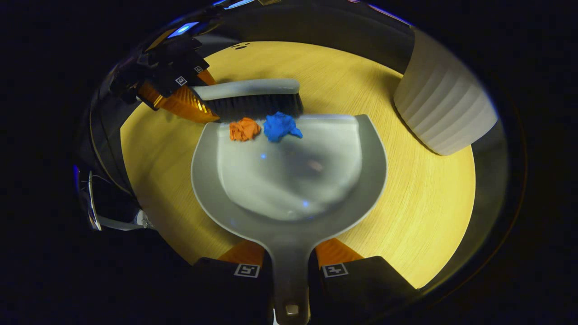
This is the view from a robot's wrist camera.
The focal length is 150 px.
point-to-point distance the blue paper ball at (279, 126)–the grey dustpan at (289, 180) ... 69 mm.
camera range to pixel (334, 115) ... 163 mm.
pixel (324, 101) behind the orange paper ball at (244, 129) (depth) ... 43 mm.
